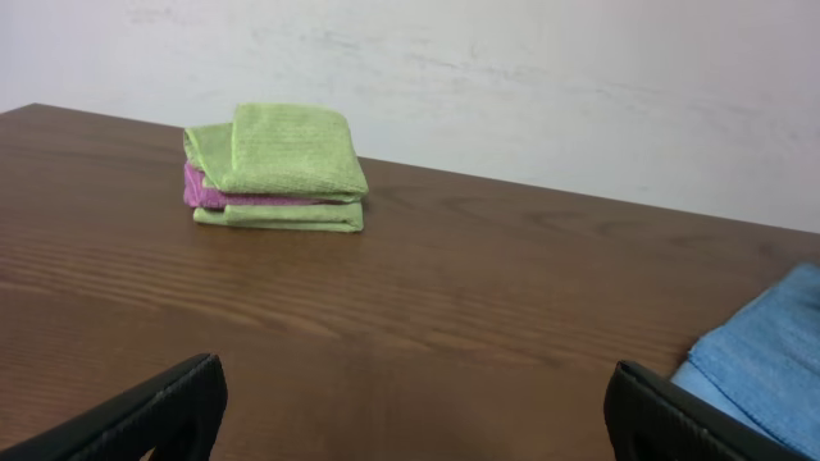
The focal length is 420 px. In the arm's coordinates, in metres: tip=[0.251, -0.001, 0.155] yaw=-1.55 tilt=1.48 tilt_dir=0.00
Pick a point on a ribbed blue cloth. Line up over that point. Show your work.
Ribbed blue cloth: pixel (750, 370)
Spot straight below the gripper: below the image
Offset right in the image: about 0.320 m
Offset up in the image: about 0.175 m
Image right, in the arm's axes = (cos(yaw), sin(yaw)) = (cos(-1.55), sin(-1.55)) = (0.021, -1.000)
Image up, in the arm's axes = (-sin(yaw), cos(yaw)) = (1.000, 0.021)
Move = offset right * image right + offset up * image up = 0.320 * (0.021, -1.000) + 0.175 * (1.000, 0.021) = (0.182, -0.316) m
Target = tip + move = (0.251, -0.001) + (0.182, -0.316) = (0.433, -0.317) m
Distance to move = sqrt(0.182^2 + (-0.316)^2) = 0.365 m
Already lined up (within 0.02 m)? 0.365 >= 0.02, so no
